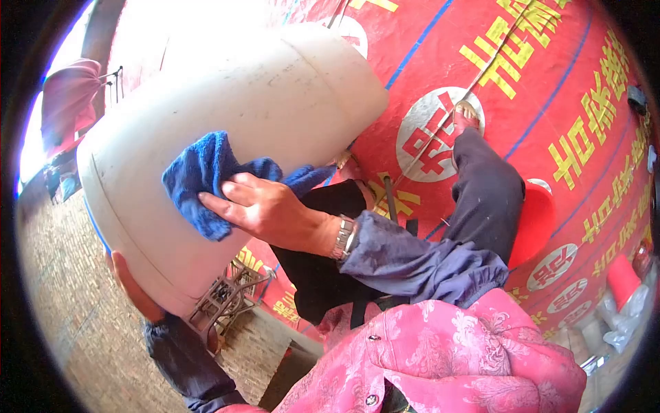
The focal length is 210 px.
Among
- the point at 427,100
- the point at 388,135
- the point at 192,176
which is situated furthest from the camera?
the point at 388,135

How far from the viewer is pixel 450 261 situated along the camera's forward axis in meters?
0.228

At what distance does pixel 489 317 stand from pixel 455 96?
695mm

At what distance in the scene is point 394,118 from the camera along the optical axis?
68.2cm

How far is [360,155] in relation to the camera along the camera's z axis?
79.4 centimetres

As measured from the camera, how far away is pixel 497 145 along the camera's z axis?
612 millimetres

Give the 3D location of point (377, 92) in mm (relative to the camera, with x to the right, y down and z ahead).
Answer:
(86, -292, 472)

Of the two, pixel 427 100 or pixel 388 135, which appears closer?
pixel 427 100

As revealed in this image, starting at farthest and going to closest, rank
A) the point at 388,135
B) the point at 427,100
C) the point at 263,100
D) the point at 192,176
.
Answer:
the point at 388,135, the point at 427,100, the point at 263,100, the point at 192,176

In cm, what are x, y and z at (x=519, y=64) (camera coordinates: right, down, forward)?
(61.8, -50.8, 40.8)

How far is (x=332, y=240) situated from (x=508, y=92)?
77.9cm

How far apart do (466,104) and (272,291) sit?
1.806 meters

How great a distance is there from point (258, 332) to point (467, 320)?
249.6cm

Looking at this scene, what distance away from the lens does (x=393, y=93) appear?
0.637 m

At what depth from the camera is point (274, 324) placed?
78.74 inches

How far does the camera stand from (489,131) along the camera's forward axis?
594 millimetres

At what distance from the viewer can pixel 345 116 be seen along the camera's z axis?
1.295 feet

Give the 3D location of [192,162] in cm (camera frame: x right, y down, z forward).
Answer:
(-18.0, -5.6, 20.3)

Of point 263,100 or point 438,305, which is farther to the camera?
point 263,100

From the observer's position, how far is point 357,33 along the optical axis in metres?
0.556

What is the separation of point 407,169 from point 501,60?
0.579 m

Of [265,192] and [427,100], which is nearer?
[265,192]

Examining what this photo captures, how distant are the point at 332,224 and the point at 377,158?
58.4 centimetres
